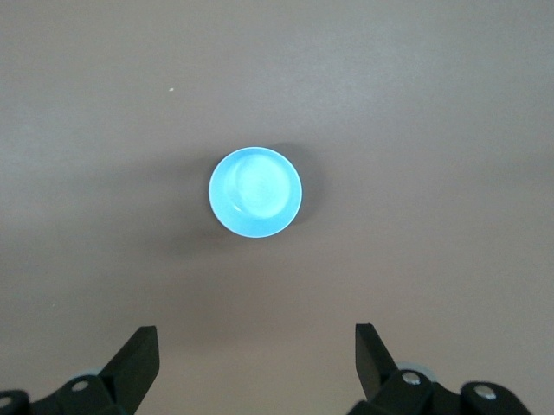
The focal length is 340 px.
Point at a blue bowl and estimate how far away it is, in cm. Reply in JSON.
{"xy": [254, 192], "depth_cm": 47.7}
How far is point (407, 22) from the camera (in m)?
0.424
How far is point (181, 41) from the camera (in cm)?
43.0
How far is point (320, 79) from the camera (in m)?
0.442
